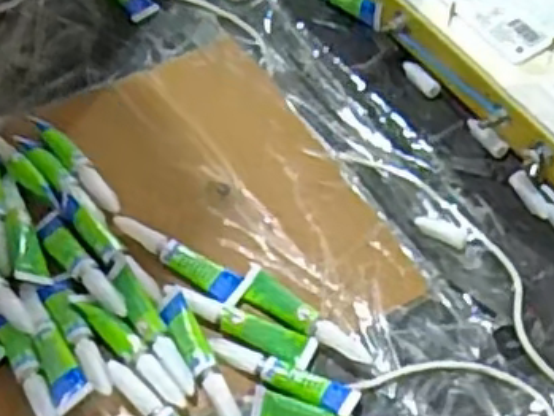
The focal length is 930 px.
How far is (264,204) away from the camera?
1.739 feet

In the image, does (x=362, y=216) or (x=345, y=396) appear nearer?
(x=345, y=396)

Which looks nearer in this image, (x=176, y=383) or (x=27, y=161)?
(x=176, y=383)

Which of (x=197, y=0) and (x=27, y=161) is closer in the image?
(x=27, y=161)

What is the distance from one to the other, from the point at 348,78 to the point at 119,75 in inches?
5.73

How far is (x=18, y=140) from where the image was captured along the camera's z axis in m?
0.546

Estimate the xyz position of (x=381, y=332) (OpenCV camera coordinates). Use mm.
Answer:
(55, 65, 484)

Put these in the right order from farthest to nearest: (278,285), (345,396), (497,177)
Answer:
(497,177), (278,285), (345,396)

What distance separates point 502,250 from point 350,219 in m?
0.088

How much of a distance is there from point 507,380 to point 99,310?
210 millimetres

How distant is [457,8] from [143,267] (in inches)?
10.14

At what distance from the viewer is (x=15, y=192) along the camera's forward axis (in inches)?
20.44

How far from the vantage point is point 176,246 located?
500 mm

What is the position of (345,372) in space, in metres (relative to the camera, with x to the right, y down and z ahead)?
(0.035, 0.084, 0.470)

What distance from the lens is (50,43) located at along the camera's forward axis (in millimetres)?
615

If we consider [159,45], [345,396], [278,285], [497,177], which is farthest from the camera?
[159,45]

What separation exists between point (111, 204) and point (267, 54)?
0.520 feet

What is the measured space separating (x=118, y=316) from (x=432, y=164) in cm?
20.9

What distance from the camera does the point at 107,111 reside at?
22.44 inches

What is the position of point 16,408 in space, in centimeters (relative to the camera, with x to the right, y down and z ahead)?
(-12.4, 9.6, 45.3)

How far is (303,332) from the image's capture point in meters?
0.476

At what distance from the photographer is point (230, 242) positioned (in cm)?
51.1

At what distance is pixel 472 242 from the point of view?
519mm
